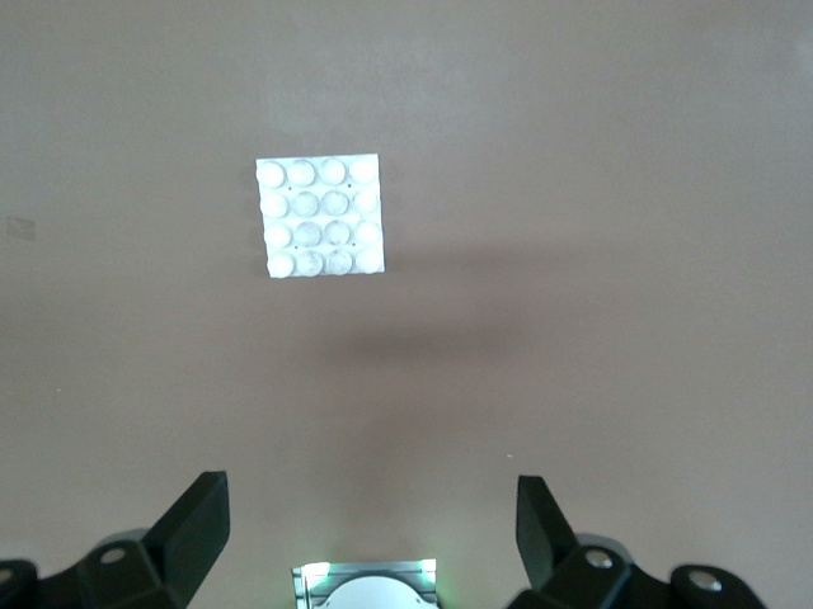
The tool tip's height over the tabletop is 0.406 metres.
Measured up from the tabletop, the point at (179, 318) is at 0.000 metres.
